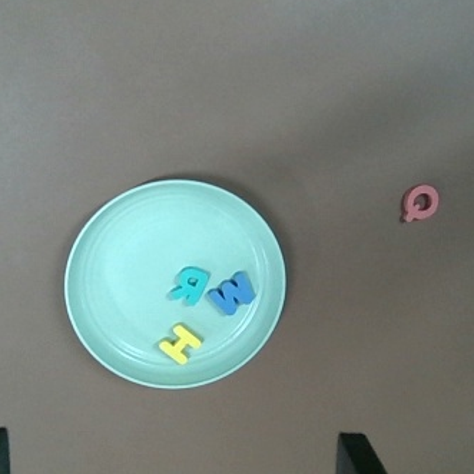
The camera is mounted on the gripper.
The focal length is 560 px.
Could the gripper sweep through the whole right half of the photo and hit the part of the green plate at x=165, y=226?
No

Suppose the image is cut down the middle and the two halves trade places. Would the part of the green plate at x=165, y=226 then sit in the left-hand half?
No

